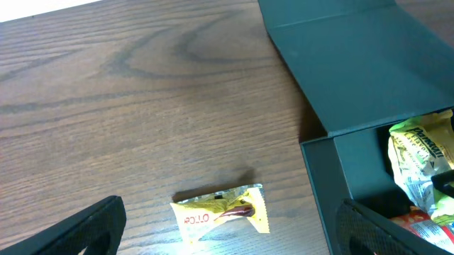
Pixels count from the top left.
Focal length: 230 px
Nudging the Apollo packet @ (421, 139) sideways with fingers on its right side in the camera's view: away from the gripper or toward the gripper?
Toward the gripper

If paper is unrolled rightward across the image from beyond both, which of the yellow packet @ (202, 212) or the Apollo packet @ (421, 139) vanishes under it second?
The Apollo packet

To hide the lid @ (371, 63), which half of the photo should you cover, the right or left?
Right

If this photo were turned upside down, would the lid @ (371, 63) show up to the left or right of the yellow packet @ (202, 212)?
Left

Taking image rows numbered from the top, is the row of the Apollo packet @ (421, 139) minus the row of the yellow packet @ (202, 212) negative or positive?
Negative

